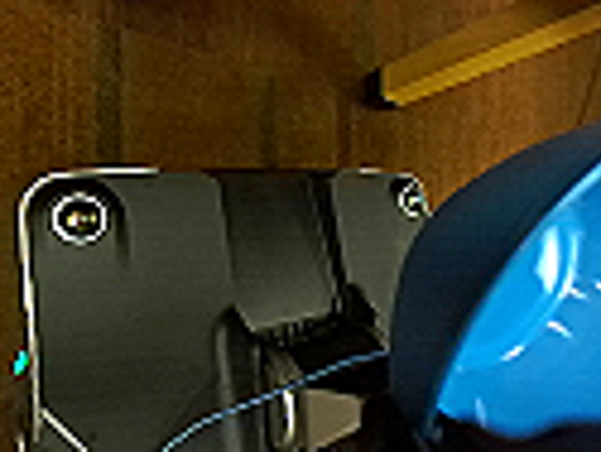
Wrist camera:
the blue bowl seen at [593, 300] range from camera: 7 in.
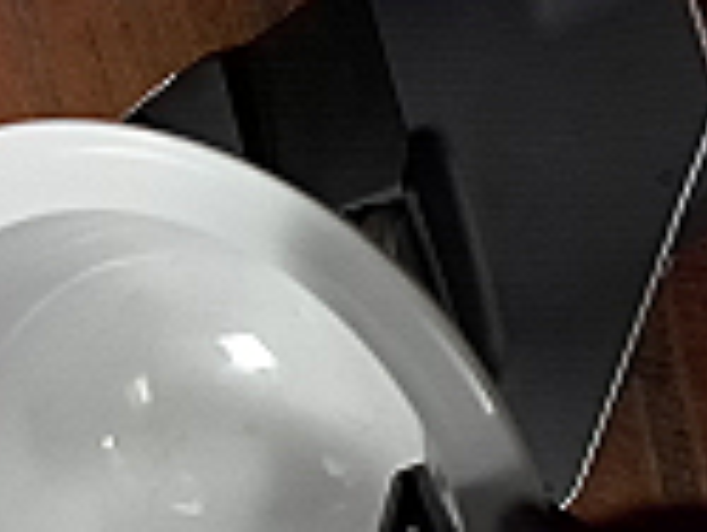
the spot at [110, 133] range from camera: 5 in.
